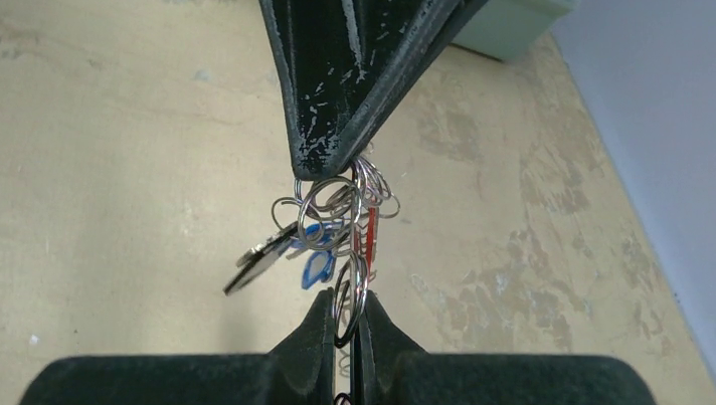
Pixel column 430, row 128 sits 19.2 in from the camera.
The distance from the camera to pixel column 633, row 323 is 17.8 in.
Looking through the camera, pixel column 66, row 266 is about 11.3 in away.
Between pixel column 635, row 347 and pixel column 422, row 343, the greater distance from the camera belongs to pixel column 635, row 347.
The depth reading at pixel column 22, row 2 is 14.8 in.
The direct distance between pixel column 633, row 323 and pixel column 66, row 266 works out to 20.3 in.
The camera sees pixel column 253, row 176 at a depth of 14.7 in.
